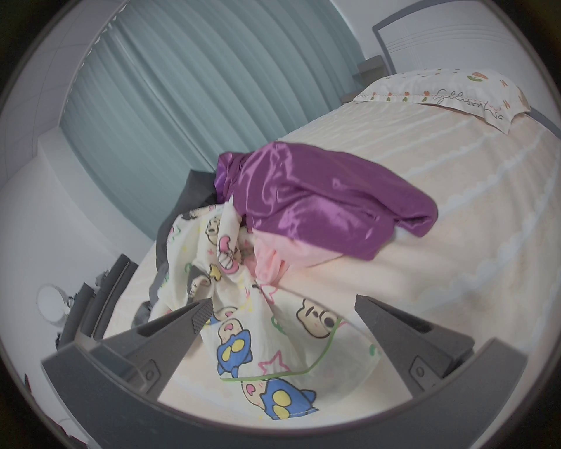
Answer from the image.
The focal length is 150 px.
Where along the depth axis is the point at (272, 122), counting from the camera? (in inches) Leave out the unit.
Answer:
43.1
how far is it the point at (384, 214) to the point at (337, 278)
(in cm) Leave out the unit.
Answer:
7.0
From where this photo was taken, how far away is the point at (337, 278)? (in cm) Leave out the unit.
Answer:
12.8
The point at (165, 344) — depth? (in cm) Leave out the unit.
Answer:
4.5
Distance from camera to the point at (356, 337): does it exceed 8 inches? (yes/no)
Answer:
no
